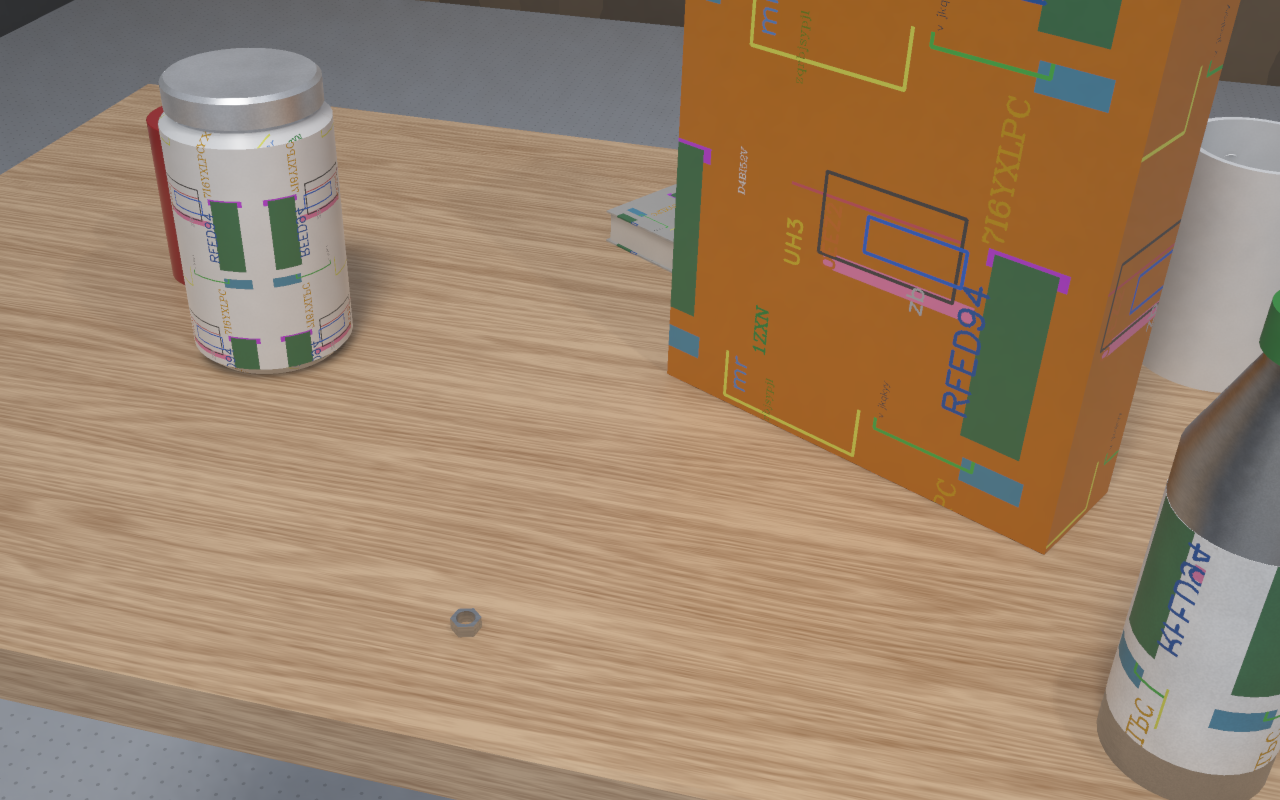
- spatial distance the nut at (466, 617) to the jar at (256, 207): 206 mm
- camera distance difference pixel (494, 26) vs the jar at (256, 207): 3410 mm
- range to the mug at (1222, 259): 603 mm
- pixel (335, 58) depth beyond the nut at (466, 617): 3221 mm
